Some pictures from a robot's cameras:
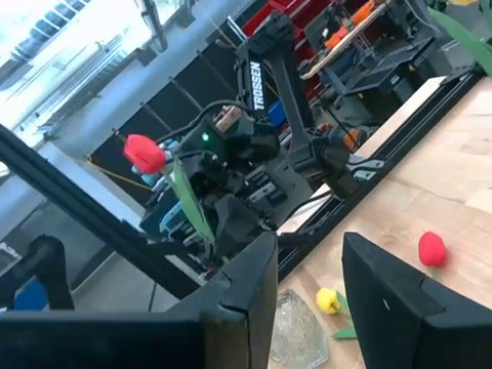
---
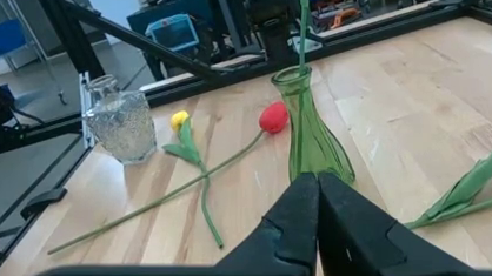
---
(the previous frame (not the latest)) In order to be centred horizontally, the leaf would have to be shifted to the left.
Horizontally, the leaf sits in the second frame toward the right.
